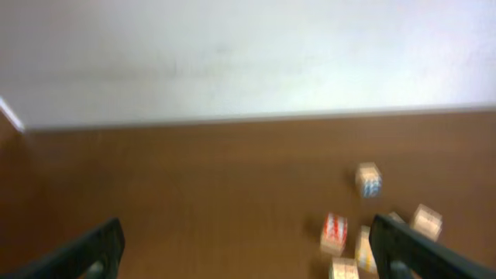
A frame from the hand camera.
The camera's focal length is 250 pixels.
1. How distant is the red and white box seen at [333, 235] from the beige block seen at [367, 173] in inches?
Approximately 5.7 inches
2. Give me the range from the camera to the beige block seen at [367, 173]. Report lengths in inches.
Approximately 17.3 inches
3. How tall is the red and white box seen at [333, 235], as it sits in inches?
Approximately 1.2 inches
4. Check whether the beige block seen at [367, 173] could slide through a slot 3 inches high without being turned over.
Yes
